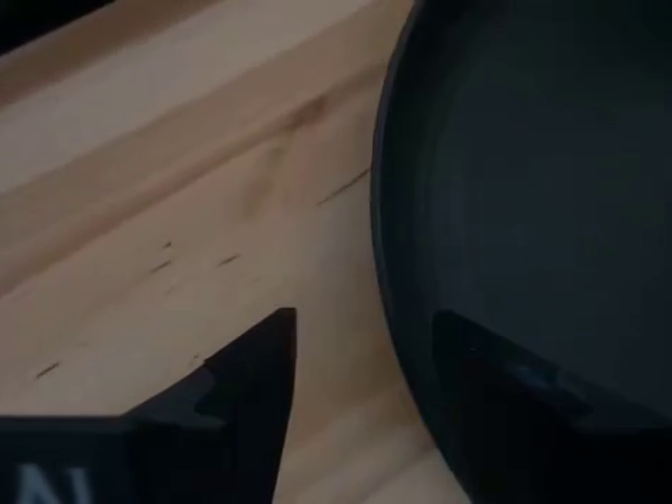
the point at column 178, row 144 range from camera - 5.7 in
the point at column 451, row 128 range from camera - 5.8 in
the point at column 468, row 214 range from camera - 5.7 in
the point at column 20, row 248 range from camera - 5.2 in
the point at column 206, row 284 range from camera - 5.5 in
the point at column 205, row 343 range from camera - 5.4 in
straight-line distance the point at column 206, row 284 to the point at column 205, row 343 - 0.7 in
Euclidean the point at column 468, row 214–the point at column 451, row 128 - 1.1 in
